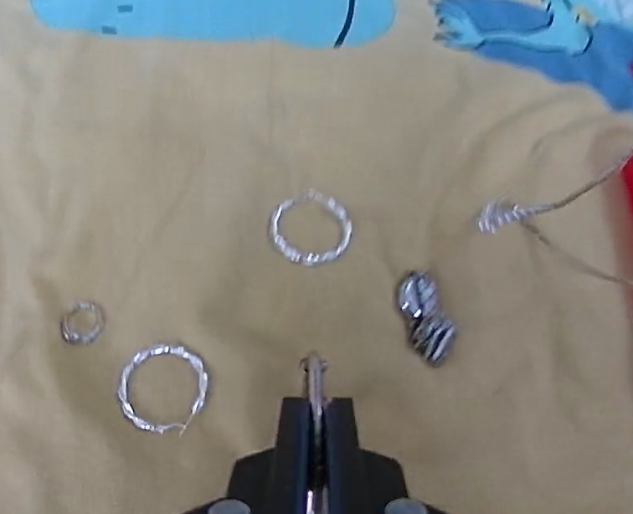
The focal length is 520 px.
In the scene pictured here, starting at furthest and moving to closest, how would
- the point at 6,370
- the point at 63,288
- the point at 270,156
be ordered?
the point at 270,156
the point at 63,288
the point at 6,370

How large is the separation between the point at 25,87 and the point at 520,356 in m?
0.339

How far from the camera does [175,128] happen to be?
280 mm

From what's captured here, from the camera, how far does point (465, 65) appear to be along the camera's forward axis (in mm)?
350

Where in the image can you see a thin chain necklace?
(547, 208)

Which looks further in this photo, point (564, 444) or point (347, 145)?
point (347, 145)

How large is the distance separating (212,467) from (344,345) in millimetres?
79

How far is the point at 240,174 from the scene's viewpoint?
26.8 centimetres

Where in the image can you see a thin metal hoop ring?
(313, 374)

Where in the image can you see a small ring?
[82,322]

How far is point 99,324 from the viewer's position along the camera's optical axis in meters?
0.215

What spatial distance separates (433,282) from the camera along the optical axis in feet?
0.819

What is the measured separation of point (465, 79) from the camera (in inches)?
13.37

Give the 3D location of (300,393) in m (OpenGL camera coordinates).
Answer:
(-0.007, -0.057, -0.209)

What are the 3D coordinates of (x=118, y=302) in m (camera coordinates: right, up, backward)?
(-0.090, -0.020, -0.222)

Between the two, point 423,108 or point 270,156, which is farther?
point 423,108

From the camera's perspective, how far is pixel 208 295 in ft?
0.754

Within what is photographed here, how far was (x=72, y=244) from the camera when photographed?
23.4 cm

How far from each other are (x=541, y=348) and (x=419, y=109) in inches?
6.57

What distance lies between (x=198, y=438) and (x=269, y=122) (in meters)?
0.179
